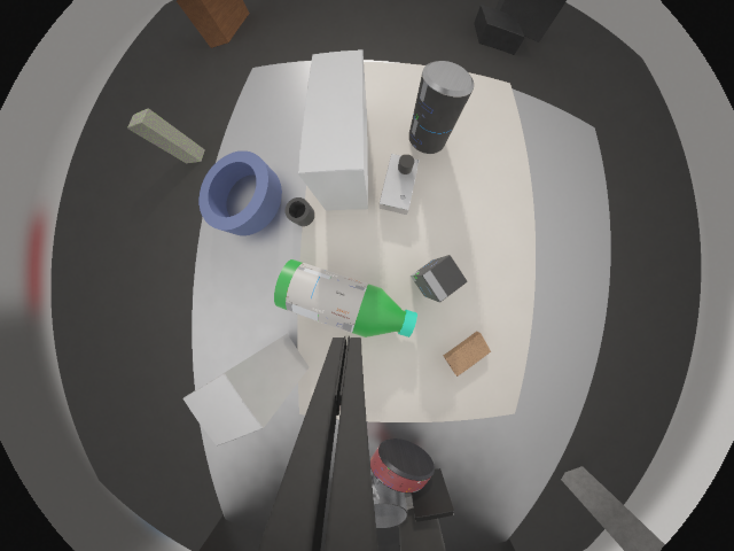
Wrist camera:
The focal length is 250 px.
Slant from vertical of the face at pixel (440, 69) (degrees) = 90°
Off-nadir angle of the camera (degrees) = 2°
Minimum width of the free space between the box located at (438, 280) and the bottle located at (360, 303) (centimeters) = 2.2 cm
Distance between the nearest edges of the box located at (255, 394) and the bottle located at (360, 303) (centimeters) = 3.8 cm
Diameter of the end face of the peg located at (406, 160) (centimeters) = 1.8 cm
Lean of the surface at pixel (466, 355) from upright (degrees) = 90°
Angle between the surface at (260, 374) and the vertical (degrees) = 0°
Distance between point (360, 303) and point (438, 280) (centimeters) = 8.2 cm
